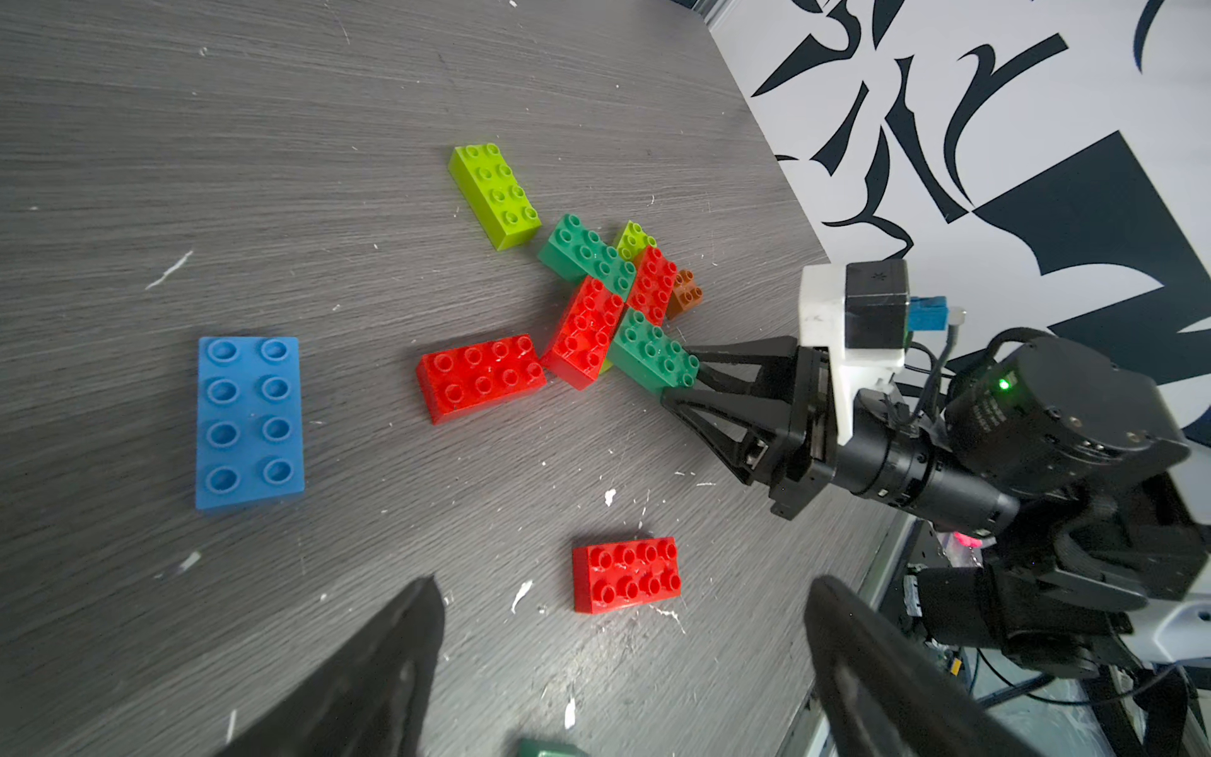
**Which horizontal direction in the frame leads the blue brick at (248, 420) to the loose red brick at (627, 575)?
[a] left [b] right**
b

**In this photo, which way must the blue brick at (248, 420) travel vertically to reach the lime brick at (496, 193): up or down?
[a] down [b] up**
b

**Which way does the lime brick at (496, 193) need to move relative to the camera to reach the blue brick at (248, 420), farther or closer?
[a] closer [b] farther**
a

